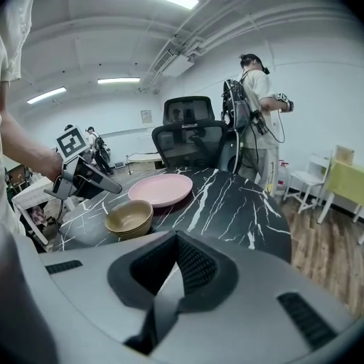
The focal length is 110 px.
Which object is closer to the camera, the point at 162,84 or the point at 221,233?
the point at 221,233

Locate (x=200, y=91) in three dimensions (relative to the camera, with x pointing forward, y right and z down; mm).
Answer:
(2287, 517, -2353)

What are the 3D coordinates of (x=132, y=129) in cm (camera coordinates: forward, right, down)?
(389.9, -202.1, -219.1)

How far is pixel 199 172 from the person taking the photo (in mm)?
605

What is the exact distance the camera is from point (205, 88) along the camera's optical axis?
215.6 centimetres

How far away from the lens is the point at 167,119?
0.634 metres

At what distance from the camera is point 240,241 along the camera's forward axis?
19.7 centimetres

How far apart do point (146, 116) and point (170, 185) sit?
4747 millimetres

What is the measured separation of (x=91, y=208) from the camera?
34.5cm

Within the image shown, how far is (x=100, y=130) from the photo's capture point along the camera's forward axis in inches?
128.29

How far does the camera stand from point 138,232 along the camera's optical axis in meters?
0.203

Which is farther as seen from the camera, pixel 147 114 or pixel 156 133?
pixel 147 114

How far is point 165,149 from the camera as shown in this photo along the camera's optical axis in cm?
70.1

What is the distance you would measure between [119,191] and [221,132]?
27.93 inches

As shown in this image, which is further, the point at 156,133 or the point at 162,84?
the point at 162,84

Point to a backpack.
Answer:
(235, 109)

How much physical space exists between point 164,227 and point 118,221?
122 millimetres

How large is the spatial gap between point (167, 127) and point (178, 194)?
0.455 m
